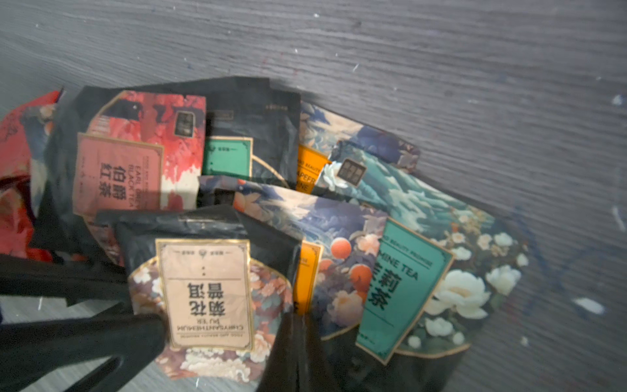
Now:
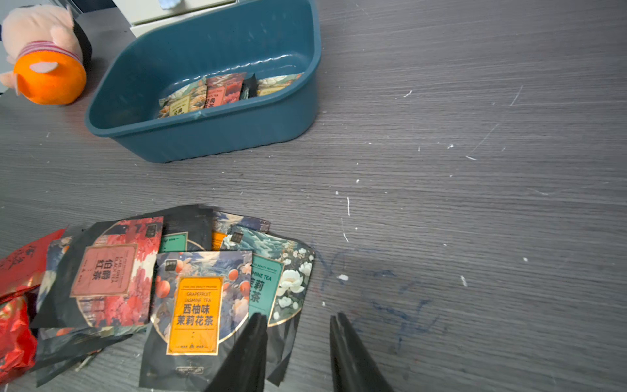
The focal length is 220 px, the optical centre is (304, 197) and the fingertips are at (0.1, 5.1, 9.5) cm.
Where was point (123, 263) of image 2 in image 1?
[143, 178]
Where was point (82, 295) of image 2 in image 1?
[90, 216]
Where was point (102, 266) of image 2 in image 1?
[110, 175]
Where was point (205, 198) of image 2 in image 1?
[280, 70]
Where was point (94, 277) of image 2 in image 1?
[102, 191]
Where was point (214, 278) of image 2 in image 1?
[303, 244]
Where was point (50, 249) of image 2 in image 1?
[26, 121]
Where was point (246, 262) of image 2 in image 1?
[369, 231]
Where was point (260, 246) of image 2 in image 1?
[400, 203]
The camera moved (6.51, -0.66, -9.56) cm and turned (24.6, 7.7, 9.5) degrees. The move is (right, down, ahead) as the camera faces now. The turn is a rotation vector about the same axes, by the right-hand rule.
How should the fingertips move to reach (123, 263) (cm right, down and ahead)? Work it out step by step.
Same point in image 1: (143, 178)
Lens distortion: small, but non-square pixels can throw off triangulation
Depth ≈ 17.1 cm
Right of the camera ≈ -14.1 cm
Down from the camera ≈ 4.8 cm
Offset = (right, down, depth) - fingertips = (-14.1, 4.8, 17.1) - (0.1, 5.1, 9.5) = (-14.2, -0.3, 7.6) cm
Between the fingers? no
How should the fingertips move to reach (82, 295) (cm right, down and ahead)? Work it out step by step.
Same point in image 1: (90, 216)
Lens distortion: small
With the camera's turn undone = (90, 216) rotated by (-24.6, -7.7, -9.5) degrees = (-17, 393)
Shift in x = -17 - 82 = -99 px
Pixels from centre = -17 - 304 = -321 px
Depth = (focal length · move right - pixels from centre · move ahead) / shift = (220 · 6.51 - (-321) · (-9.56)) / (-99) = (1432.2 - 3068.76) / (-99) = -1636.56 / (-99) = 16.5 cm
Right of the camera ≈ -16.8 cm
Down from the camera ≈ 7.0 cm
Offset = (right, down, depth) - fingertips = (-16.8, 7.0, 16.5) - (0.1, 5.1, 9.5) = (-16.9, 1.9, 7.0) cm
Between the fingers? no
